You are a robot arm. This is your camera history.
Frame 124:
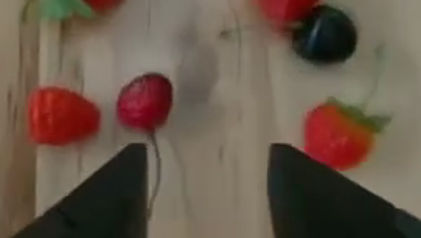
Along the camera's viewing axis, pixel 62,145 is 0.201 meters out.
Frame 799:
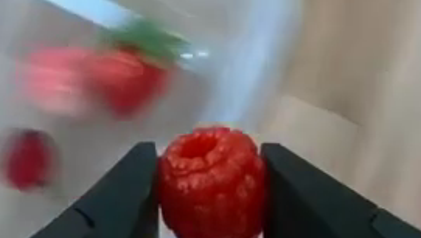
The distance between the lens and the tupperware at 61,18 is 0.214 meters.
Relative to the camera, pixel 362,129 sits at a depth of 0.228 meters.
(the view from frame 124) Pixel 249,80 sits 0.213 meters from the camera.
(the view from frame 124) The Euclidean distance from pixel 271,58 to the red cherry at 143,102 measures 0.059 meters.
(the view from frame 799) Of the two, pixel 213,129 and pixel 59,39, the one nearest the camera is pixel 213,129.
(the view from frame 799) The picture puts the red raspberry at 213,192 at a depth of 0.091 meters.
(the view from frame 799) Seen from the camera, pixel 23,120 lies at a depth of 0.208 meters.
